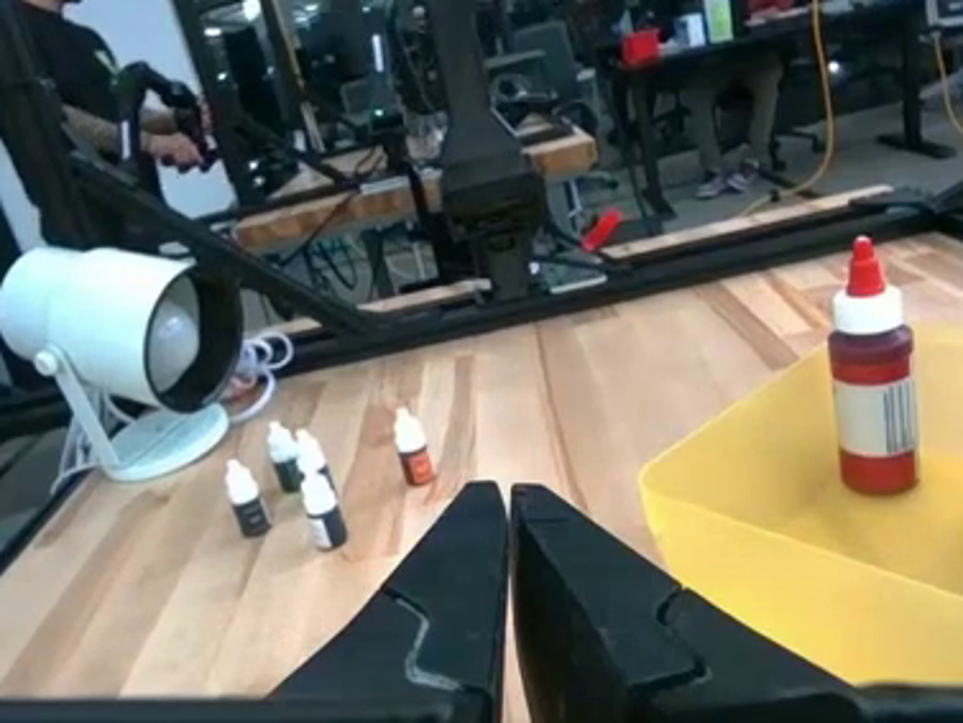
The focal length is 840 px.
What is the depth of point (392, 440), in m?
0.586
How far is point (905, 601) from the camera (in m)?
0.246
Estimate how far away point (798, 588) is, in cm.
28.1
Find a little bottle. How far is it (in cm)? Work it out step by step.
Position in the image: (328, 530)
Edge pixels: (315, 474), (333, 549)
Apparent span = sqrt((333 - 315)^2 + (549 - 474)^2) = 77 px
True span ≈ 4.4 cm
Distance from the camera = focal length * true span / apparent span = 840 * 4.4 / 77 = 48.0 cm
